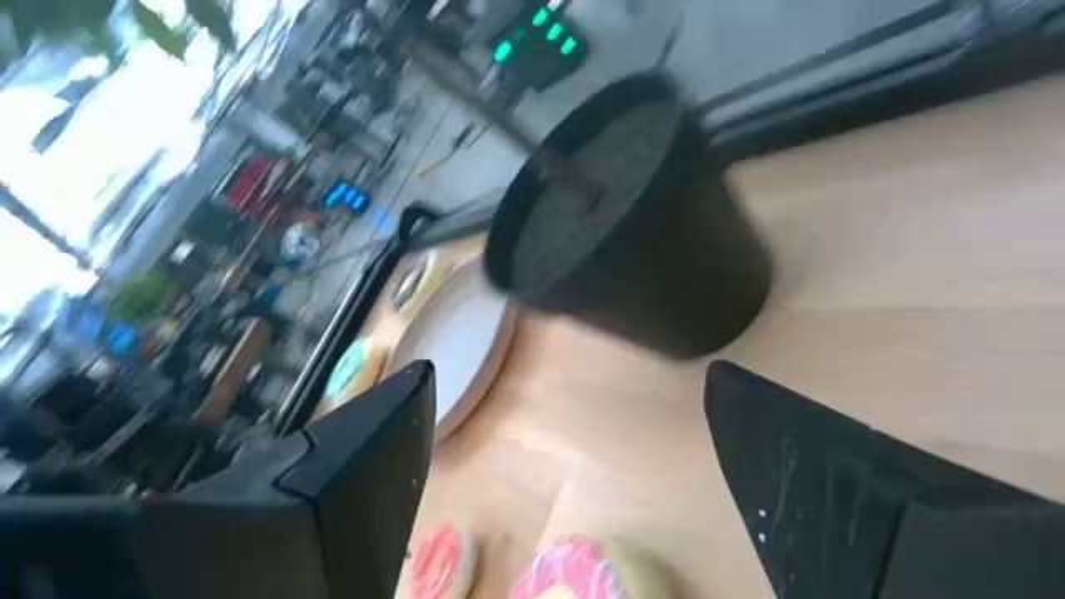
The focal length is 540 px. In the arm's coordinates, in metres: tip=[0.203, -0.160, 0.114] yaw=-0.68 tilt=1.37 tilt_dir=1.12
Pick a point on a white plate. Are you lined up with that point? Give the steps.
White plate: pixel (460, 331)
Spot straight below the gripper: (876, 581)
Error right in the picture ≈ -0.231 m
Error up in the picture ≈ 0.294 m
Picture right, in the arm's axes = (cos(yaw), sin(yaw)) = (cos(-0.68), sin(-0.68)) = (0.778, -0.629)
Picture up, in the arm's axes = (-sin(yaw), cos(yaw)) = (0.629, 0.778)
Move = error right * picture right + error up * picture up = -0.231 * (0.778, -0.629) + 0.294 * (0.629, 0.778) = (0.005, 0.374) m
Goal = tip + move = (0.203, -0.160) + (0.005, 0.374) = (0.208, 0.214) m
Distance to move = sqrt(0.005^2 + 0.374^2) = 0.374 m
Lined up (within 0.02 m)? 0.374 >= 0.02, so no
